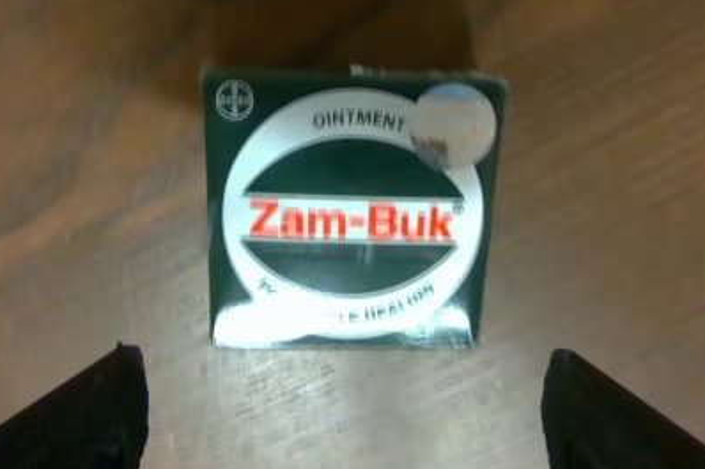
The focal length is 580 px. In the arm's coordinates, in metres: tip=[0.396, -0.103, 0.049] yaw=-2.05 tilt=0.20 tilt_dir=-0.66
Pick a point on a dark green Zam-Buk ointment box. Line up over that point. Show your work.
Dark green Zam-Buk ointment box: at (355, 153)
Where the gripper would land: (338, 306)
Gap right in the picture ≈ 0.003 m
Gap up in the picture ≈ 0.034 m
Picture right, in the arm's axes = (cos(yaw), sin(yaw)) = (cos(-2.05), sin(-2.05)) = (-0.461, -0.887)
Picture up, in the arm's axes = (-sin(yaw), cos(yaw)) = (0.887, -0.461)
Move = gap right × picture right + gap up × picture up = 0.003 × (-0.461, -0.887) + 0.034 × (0.887, -0.461) = (0.029, -0.018) m
Target = tip + move = (0.396, -0.103) + (0.029, -0.018) = (0.425, -0.121) m
Length of the move = √(0.029² + (-0.018)²) = 0.034 m
Already lined up (within 0.02 m)? 0.034 ≥ 0.02, so no
